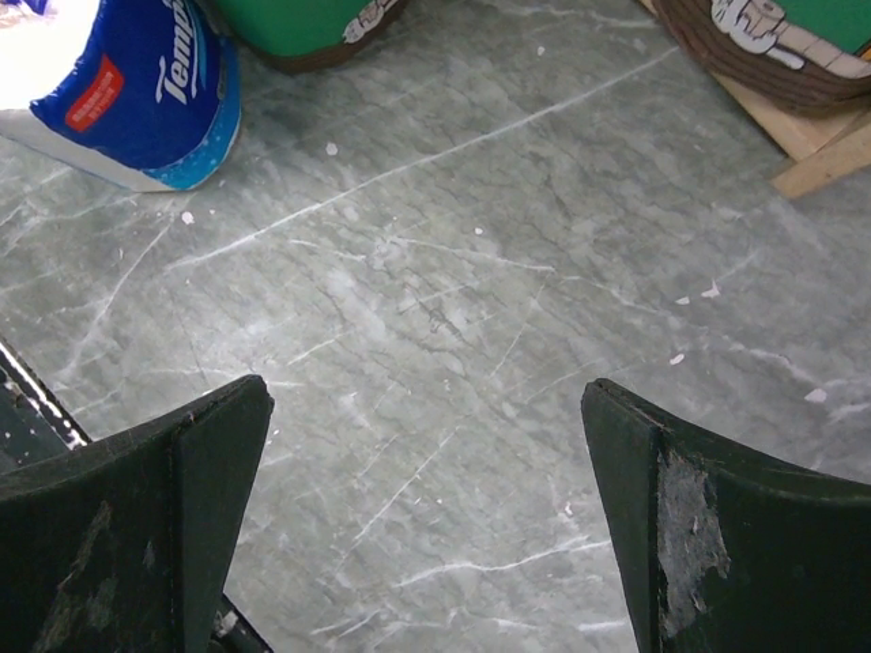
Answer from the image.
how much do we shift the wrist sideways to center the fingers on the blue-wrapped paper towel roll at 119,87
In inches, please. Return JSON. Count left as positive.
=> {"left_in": 5.3}
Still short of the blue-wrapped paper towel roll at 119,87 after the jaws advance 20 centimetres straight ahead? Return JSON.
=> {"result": false}
